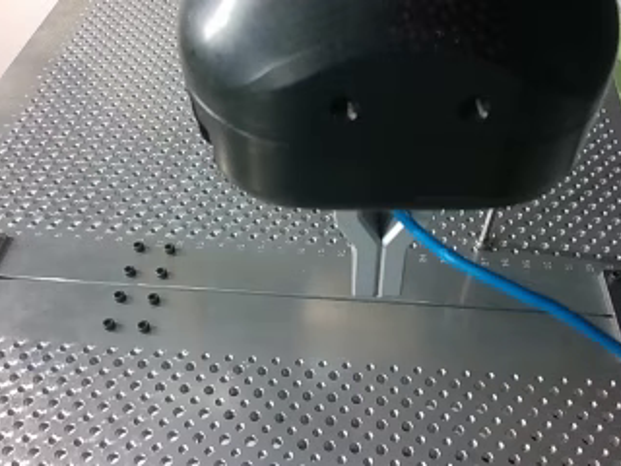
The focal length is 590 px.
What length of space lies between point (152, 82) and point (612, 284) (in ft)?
1.932

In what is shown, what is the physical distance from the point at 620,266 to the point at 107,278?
0.489m

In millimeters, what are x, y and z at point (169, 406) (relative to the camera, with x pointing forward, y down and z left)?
(470, 138, 111)

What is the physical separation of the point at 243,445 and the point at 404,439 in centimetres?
12.3

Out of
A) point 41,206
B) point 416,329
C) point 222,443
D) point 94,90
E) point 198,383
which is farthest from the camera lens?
point 94,90

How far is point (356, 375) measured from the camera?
1.595ft

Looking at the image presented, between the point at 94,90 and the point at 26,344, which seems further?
the point at 94,90

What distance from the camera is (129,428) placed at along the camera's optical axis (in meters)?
0.459

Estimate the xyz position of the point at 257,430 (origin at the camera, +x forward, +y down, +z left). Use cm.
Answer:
(45.6, 15.3, 4.1)

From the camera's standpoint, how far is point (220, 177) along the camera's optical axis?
65.2 cm

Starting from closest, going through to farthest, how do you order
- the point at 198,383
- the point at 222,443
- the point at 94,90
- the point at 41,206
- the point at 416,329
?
the point at 222,443
the point at 198,383
the point at 416,329
the point at 41,206
the point at 94,90

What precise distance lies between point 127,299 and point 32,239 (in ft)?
0.425

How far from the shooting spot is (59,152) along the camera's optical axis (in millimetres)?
682

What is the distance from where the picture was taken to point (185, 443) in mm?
450

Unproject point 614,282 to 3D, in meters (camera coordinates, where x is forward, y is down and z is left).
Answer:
(0.543, 0.046, -0.285)

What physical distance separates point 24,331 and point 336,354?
27.1 cm

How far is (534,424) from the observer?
45.5cm

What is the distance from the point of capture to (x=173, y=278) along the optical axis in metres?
0.557

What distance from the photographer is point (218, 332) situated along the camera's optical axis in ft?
1.694

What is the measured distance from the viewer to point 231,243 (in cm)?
58.7

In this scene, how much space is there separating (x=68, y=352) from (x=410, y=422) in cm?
29.0

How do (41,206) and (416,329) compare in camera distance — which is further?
(41,206)

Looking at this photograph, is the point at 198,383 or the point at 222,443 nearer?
the point at 222,443
